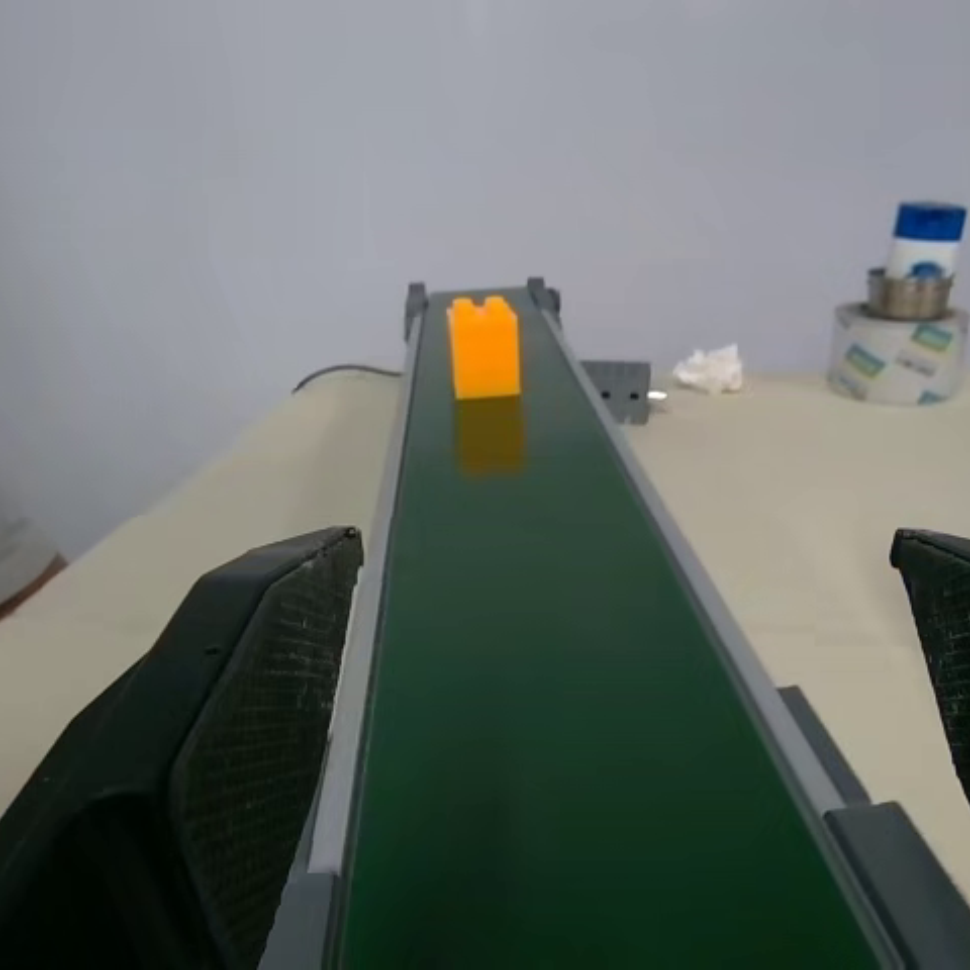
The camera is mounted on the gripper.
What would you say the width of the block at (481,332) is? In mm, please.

28 millimeters.

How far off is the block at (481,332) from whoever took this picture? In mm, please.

333 millimeters.

